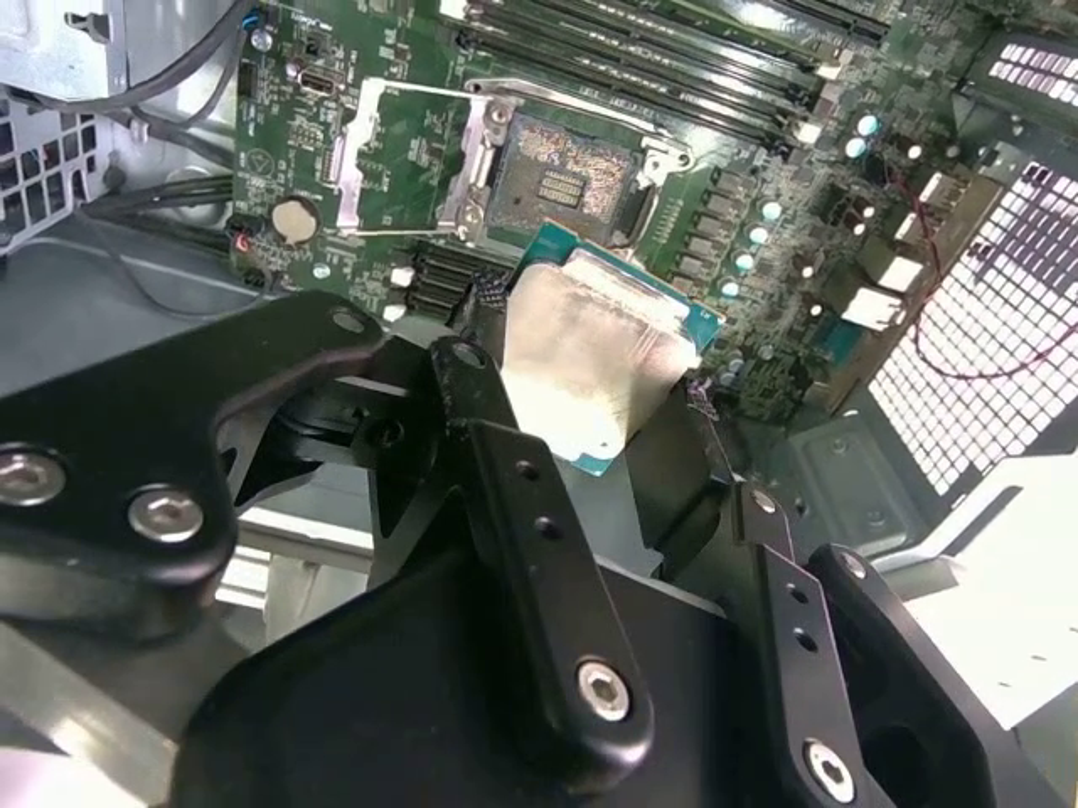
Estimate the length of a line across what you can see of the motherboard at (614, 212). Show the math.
Actual span ≈ 31.9 cm
Endpoints: (236, 212), (950, 212)
Span in the image = 950 - 236 = 714 px
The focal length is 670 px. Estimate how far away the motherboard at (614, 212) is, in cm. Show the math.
Depth = focal length × actual span / span in the image = 670 × 31.9 / 714 = 29.9 cm
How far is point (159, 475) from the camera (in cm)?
6.3
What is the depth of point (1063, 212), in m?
0.233
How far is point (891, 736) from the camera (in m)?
0.092
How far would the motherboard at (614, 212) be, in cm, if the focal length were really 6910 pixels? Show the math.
Depth = focal length × actual span / span in the image = 6910 × 31.9 / 714 = 308.7 cm
